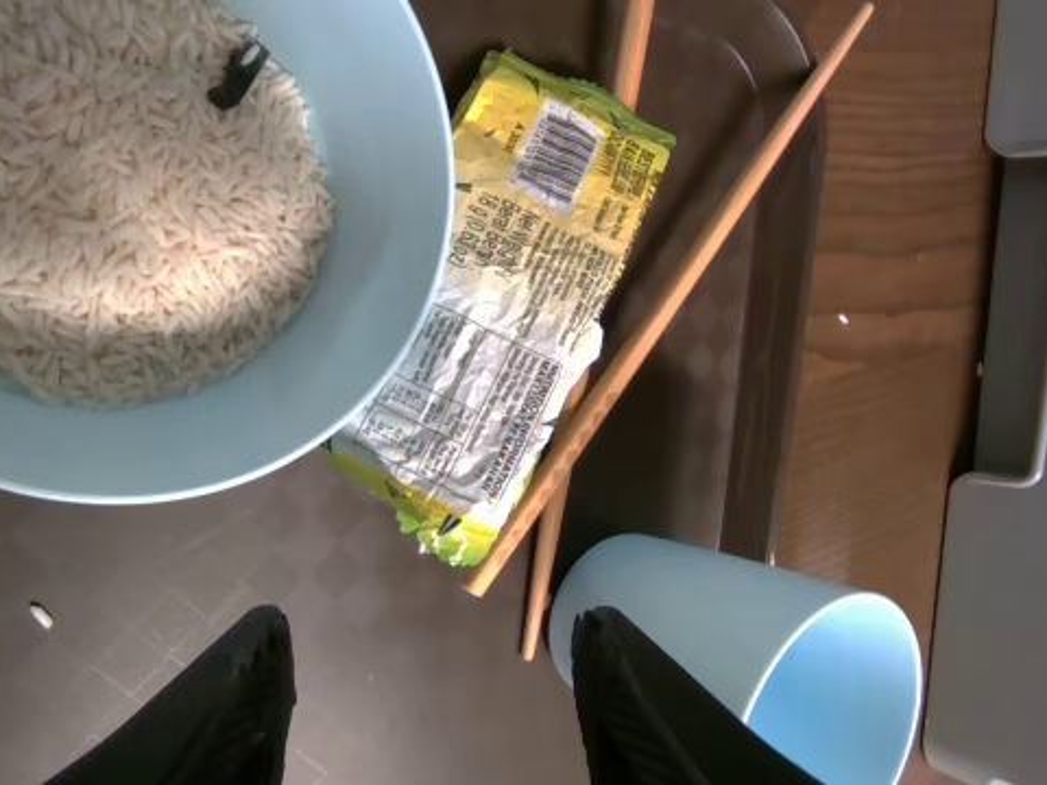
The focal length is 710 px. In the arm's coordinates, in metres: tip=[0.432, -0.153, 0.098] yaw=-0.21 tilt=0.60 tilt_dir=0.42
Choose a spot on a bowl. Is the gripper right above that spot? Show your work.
Bowl: at (177, 448)
Spot straight below the gripper: (243, 480)
Error right in the picture ≈ -0.021 m
Error up in the picture ≈ 0.016 m
Picture right, in the arm's axes = (cos(yaw), sin(yaw)) = (cos(-0.21), sin(-0.21)) = (0.978, -0.208)
Picture up, in the arm's axes = (-sin(yaw), cos(yaw)) = (0.208, 0.978)
Move = error right × picture right + error up × picture up = -0.021 × (0.978, -0.208) + 0.016 × (0.208, 0.978) = (-0.017, 0.020) m
Target = tip + move = (0.432, -0.153) + (-0.017, 0.020) = (0.415, -0.133) m
Length of the move = √((-0.017)² + 0.020²) = 0.026 m
Lined up (within 0.02 m)? 0.026 ≥ 0.02, so no
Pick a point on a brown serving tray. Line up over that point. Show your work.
Brown serving tray: at (677, 478)
Spot straight below the gripper: (243, 480)
Error right in the picture ≈ 0.155 m
Error up in the picture ≈ -0.016 m
Picture right, in the arm's axes = (cos(yaw), sin(yaw)) = (cos(-0.21), sin(-0.21)) = (0.978, -0.208)
Picture up, in the arm's axes = (-sin(yaw), cos(yaw)) = (0.208, 0.978)
Move = error right × picture right + error up × picture up = 0.155 × (0.978, -0.208) + (-0.016) × (0.208, 0.978) = (0.148, -0.048) m
Target = tip + move = (0.432, -0.153) + (0.148, -0.048) = (0.580, -0.201) m
Length of the move = √(0.148² + (-0.048)²) = 0.156 m
Lined up to begin with (within 0.02 m)? 0.156 ≥ 0.02, so no
